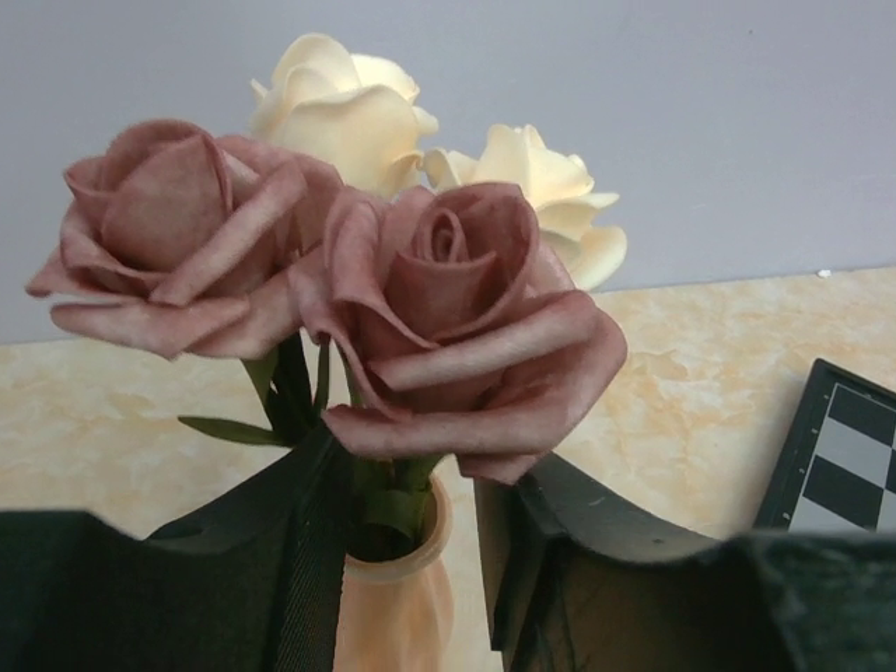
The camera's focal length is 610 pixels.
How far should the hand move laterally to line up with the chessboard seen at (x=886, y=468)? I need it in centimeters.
Probably 25.7 cm right.
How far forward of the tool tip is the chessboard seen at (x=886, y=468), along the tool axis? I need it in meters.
Looks like 0.076 m.
